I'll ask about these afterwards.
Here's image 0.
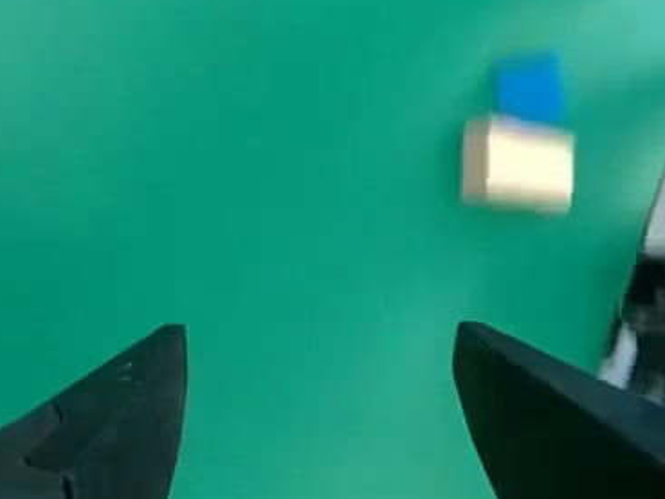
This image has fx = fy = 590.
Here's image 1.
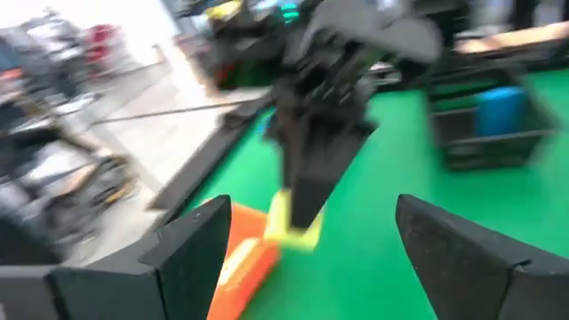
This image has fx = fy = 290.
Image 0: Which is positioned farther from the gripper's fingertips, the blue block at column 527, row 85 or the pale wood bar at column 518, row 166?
the blue block
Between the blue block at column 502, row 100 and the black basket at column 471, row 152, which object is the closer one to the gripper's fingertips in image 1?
the black basket
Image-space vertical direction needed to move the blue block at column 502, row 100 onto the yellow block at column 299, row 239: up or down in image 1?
down
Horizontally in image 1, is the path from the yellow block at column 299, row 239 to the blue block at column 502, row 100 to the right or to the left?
right
